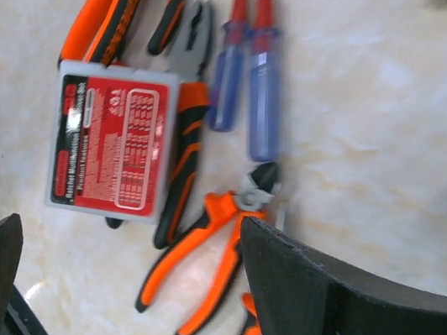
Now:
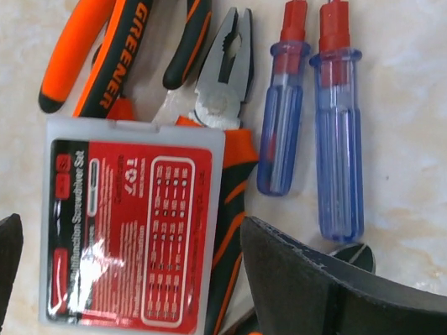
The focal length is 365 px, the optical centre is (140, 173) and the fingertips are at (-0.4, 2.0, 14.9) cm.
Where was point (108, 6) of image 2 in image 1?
out of view
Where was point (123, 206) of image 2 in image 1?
[108, 122]
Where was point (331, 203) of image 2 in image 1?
[254, 133]
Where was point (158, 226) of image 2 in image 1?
[130, 137]
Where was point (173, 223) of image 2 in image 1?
[141, 135]
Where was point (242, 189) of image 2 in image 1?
[197, 126]
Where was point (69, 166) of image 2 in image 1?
[74, 93]
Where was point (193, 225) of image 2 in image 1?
[154, 137]
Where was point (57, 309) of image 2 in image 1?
[58, 194]
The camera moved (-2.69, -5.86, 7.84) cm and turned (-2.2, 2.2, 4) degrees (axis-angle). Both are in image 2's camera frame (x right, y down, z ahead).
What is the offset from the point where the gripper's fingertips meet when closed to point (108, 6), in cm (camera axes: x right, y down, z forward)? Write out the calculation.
Same point in image 1: out of view, so can't triangulate
Depth ≈ 23.3 cm
Right of the camera ≈ -2.1 cm
Down from the camera ≈ -10.8 cm
Offset = (right, down, depth) - fingertips = (-2.1, -10.8, 23.3) - (-0.4, 2.0, 14.9) = (-1.7, -12.8, 8.4) cm
Between the fingers? no
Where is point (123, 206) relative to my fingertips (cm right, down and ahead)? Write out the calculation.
Same point in image 1: (108, 122)
Lens distortion: small
Corrected for the turn = (108, 122) rotated by (2.2, -2.2, -4) degrees = (90, 110)
Shift in y = 110 - 206 = -96 px
Pixels from centre = 110 - 173 = -63 px
Depth = (focal length · move down - pixels from centre · move ahead) / shift = (365 · (-5.86) - (-63) · 7.84) / (-96) = (-2138.9 - (-493.92)) / (-96) = -1644.98 / (-96) = 17.1 cm
Right of the camera = (x - centre x) · depth / focal length = (123 - 140) · 17.1 / 365 = -0.8 cm
Down from the camera = (y - centre y) · depth / focal length = (206 - 173) · 17.1 / 365 = 1.5 cm
Offset = (right, down, depth) - fingertips = (-0.8, 1.5, 17.1) - (-0.4, 2.0, 14.9) = (-0.4, -0.5, 2.2) cm
Between the fingers? no
